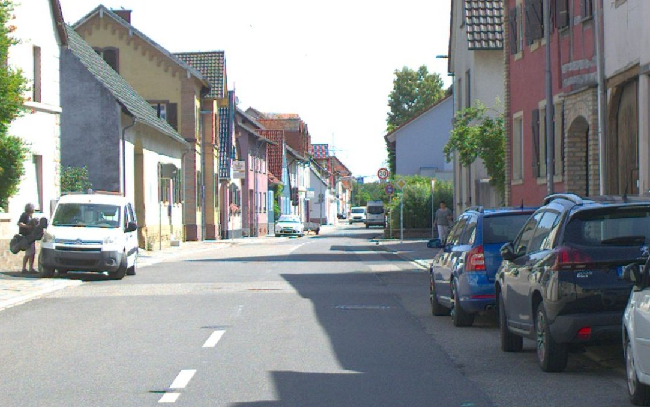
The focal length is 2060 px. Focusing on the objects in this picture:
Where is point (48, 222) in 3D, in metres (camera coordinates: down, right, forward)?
(0.42, -6.07, 45.03)

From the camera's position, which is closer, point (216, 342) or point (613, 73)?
point (216, 342)

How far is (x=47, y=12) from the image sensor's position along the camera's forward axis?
49.7m

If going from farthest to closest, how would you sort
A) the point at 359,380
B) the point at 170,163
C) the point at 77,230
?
the point at 170,163
the point at 77,230
the point at 359,380

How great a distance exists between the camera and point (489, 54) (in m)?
59.2

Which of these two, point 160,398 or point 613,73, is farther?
point 613,73

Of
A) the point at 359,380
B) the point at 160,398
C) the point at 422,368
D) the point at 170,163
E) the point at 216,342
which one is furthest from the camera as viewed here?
the point at 170,163

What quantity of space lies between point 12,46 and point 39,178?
115 inches

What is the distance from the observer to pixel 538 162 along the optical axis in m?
46.5

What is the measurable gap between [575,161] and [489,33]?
62.2ft

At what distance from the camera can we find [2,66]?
4406 cm

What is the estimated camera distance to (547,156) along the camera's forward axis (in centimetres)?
4413

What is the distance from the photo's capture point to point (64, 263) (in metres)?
42.9

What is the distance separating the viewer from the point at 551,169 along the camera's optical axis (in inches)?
1714

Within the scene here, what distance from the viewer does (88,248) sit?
42.2 m

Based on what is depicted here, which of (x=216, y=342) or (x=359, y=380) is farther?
(x=216, y=342)

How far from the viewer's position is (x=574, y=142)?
40.1 metres

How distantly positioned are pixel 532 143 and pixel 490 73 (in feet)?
40.9

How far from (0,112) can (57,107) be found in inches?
276

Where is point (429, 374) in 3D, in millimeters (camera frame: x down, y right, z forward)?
(1510, 928, 18304)

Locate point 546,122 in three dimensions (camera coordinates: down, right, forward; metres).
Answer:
(-1.71, 4.75, 44.25)

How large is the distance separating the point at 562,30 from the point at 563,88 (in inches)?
45.8

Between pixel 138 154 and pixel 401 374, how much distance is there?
47.2 meters
